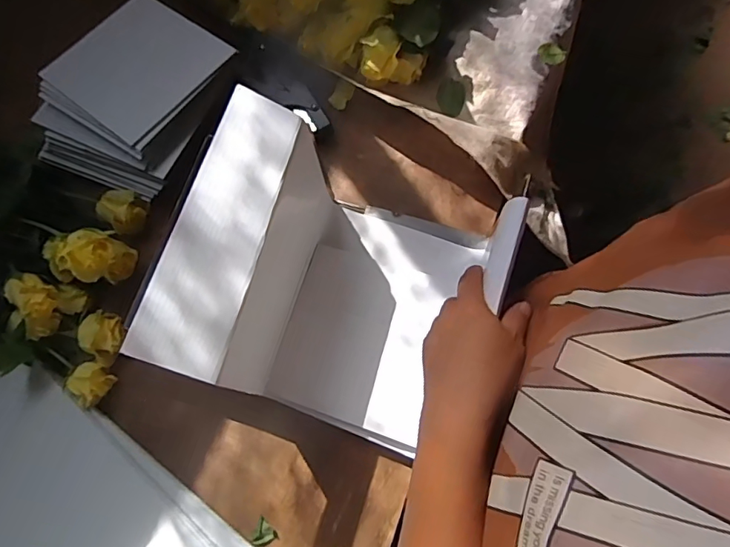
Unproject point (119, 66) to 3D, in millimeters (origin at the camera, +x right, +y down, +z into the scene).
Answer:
(-272, -229, 541)

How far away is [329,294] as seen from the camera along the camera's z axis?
1.674 feet

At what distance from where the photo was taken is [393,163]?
1.862 feet

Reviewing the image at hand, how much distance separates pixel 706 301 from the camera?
0.215 metres

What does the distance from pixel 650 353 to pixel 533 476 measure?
72 mm

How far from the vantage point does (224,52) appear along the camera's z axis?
0.540 metres

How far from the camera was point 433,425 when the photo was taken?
10.96 inches

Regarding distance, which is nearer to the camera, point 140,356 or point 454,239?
point 140,356

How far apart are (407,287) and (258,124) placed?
8.28 inches

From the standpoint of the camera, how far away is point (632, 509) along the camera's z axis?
19.6 cm

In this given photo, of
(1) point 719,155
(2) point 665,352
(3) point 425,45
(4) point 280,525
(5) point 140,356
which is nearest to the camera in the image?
(2) point 665,352

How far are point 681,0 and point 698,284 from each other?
1750mm

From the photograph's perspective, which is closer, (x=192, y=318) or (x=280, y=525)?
(x=192, y=318)

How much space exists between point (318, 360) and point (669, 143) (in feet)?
4.218

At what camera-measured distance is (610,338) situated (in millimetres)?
239

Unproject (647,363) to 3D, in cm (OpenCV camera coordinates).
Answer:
(11.7, 3.8, 21.6)

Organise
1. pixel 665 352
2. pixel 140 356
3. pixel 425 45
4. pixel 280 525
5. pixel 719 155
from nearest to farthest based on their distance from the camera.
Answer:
pixel 665 352 → pixel 140 356 → pixel 280 525 → pixel 425 45 → pixel 719 155

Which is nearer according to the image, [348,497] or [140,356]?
[140,356]

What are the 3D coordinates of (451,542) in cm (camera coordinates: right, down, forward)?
(4.3, 13.7, 25.8)

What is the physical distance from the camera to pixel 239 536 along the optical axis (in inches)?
18.22

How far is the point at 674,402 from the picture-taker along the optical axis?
20.3cm

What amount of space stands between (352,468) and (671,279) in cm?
34.0

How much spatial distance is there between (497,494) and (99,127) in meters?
0.508
